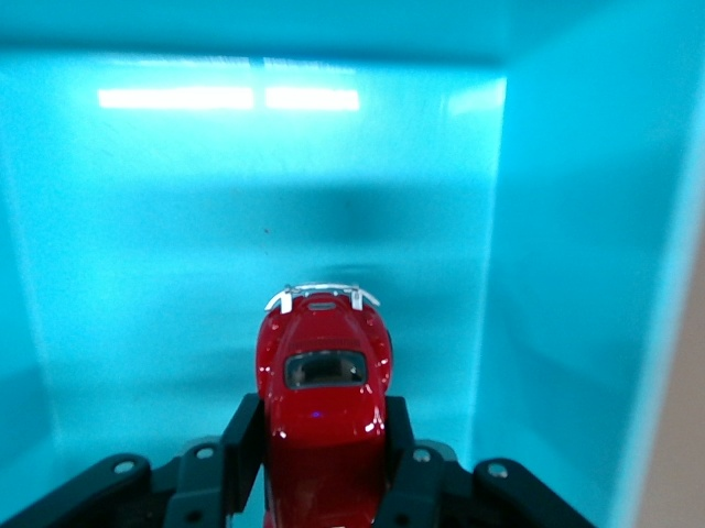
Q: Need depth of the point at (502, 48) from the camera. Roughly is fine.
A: 17cm
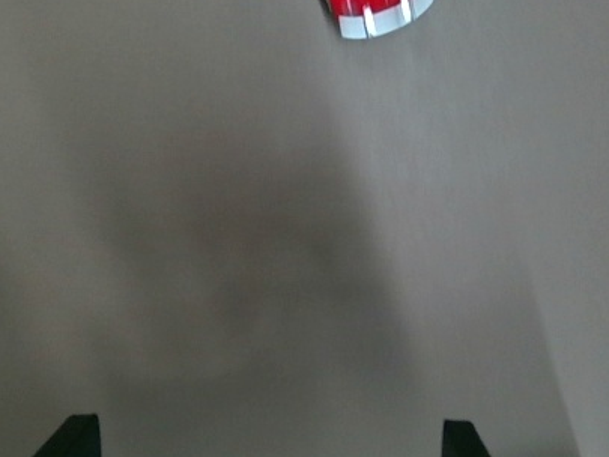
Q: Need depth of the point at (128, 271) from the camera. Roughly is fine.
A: 29cm
